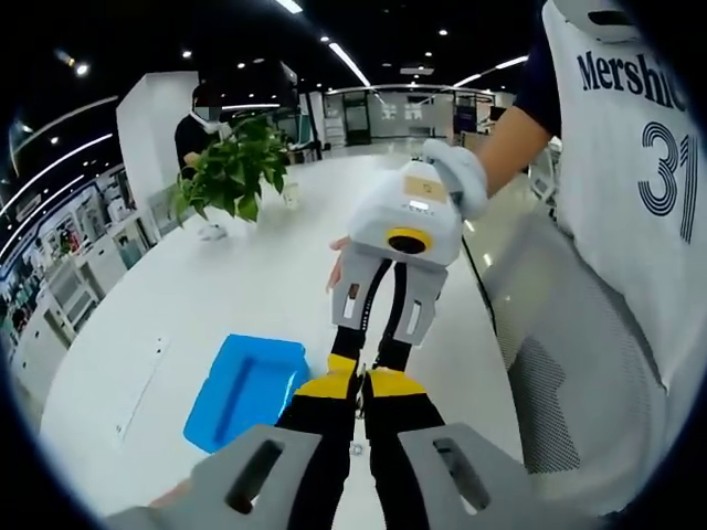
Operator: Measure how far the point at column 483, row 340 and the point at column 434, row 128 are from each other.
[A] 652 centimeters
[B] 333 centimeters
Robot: A
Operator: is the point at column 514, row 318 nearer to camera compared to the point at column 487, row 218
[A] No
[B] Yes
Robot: B
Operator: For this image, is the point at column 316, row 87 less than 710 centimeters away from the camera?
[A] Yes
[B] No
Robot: A
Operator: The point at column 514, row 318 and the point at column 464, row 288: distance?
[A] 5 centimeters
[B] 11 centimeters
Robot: B
